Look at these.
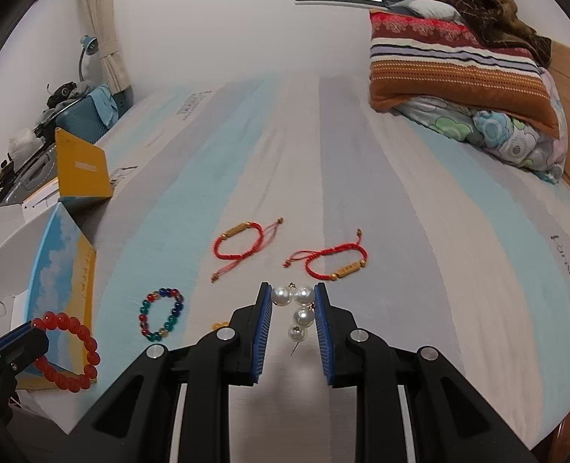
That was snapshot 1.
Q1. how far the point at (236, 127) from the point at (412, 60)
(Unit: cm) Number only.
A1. 58.3

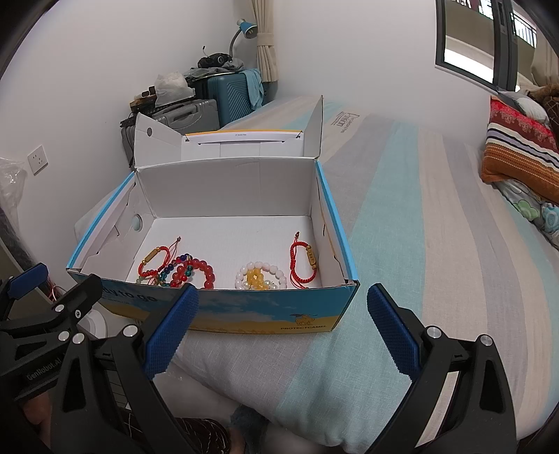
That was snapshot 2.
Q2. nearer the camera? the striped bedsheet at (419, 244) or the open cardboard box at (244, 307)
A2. open cardboard box

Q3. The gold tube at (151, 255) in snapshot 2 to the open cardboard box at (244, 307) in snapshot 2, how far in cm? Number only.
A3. 23.5

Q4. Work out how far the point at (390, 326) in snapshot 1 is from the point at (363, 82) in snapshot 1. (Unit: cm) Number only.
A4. 99.5

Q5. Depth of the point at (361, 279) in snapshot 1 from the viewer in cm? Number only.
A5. 24.8

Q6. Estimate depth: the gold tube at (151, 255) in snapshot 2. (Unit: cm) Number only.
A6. 31.8

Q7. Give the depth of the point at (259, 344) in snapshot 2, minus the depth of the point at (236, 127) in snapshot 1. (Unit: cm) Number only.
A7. -36.5

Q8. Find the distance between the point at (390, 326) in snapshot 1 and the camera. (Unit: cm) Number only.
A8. 20.6

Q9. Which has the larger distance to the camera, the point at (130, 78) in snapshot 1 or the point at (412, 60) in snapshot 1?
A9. point at (130, 78) in snapshot 1

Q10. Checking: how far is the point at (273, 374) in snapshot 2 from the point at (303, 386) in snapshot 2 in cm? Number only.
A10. 3.8

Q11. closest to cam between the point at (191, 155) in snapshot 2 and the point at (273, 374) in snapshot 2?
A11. point at (273, 374) in snapshot 2

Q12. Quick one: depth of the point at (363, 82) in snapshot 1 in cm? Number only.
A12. 81.9

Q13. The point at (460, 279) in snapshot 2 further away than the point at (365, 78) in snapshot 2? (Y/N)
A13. N

